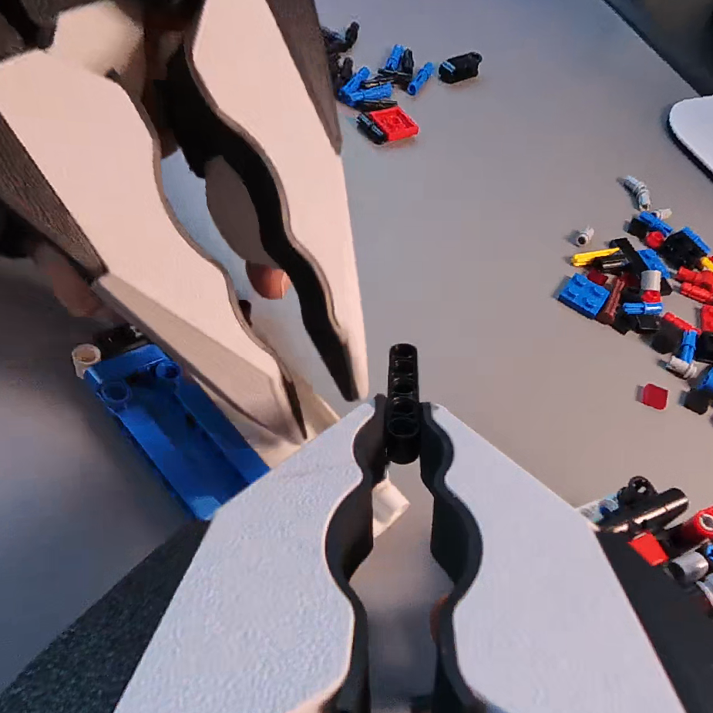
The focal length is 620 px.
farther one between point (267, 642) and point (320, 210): Point (320, 210)
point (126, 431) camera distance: 18 centimetres
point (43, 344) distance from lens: 20 centimetres
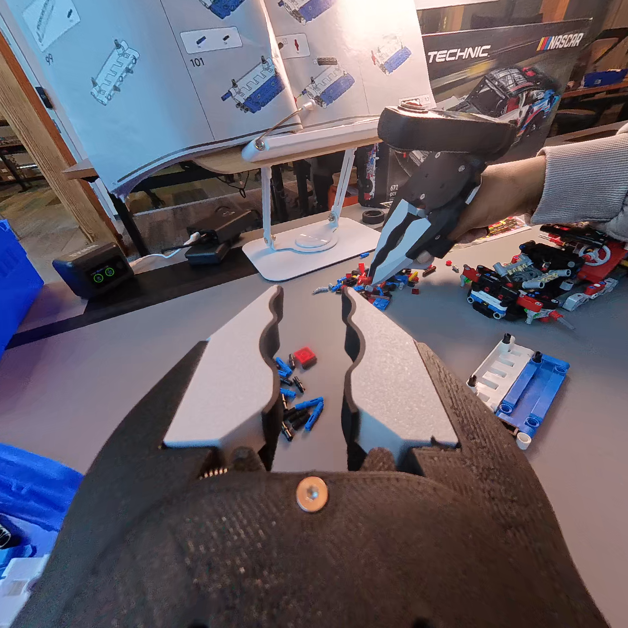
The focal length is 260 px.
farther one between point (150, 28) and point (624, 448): Point (150, 28)
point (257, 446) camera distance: 7 centimetres
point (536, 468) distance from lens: 17 centimetres
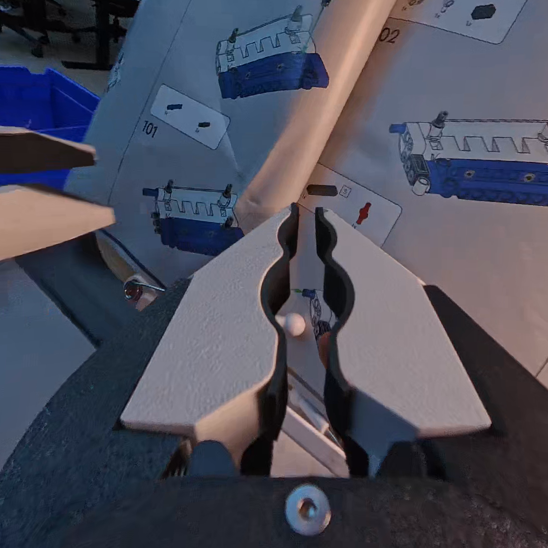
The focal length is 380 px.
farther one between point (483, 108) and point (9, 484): Point (483, 108)
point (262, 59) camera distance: 16 centimetres
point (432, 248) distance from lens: 15 centimetres
